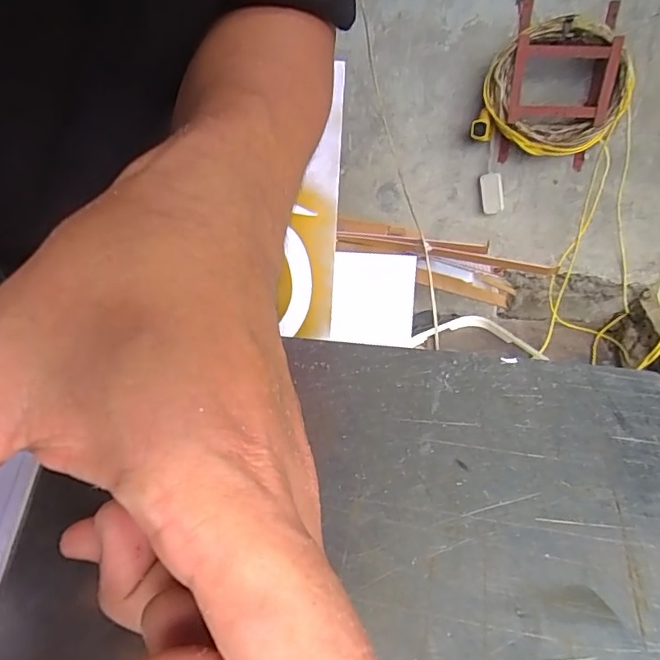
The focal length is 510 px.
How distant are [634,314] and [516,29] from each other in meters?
0.913

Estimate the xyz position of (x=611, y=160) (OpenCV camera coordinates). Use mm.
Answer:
(800, -483, 1440)

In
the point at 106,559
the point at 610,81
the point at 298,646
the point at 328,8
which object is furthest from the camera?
the point at 610,81

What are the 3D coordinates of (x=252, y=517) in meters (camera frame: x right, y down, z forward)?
(-0.014, 0.033, 0.090)

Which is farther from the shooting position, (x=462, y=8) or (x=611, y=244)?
(x=611, y=244)

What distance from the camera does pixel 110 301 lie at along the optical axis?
0.349 ft

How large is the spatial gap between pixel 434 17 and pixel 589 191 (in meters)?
0.671

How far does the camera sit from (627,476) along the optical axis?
18.0cm

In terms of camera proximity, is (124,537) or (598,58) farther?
(598,58)

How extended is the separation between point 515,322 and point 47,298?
1.740 metres

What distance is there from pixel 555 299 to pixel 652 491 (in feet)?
4.977

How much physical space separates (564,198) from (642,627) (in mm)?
1630

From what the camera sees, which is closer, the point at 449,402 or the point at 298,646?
the point at 298,646

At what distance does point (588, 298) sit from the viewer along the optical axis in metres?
1.662

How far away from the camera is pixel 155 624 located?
4.25 inches

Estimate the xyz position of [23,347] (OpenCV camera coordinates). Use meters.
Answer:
(-0.063, 0.004, 0.104)

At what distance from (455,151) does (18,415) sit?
1.630 meters

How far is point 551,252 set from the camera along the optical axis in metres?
1.574

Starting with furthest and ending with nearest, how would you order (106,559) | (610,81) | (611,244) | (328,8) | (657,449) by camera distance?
1. (611,244)
2. (610,81)
3. (328,8)
4. (657,449)
5. (106,559)

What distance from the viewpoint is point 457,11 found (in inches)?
55.67

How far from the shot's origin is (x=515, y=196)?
61.89 inches

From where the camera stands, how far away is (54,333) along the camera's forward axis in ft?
0.341

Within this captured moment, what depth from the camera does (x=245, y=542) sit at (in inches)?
3.42
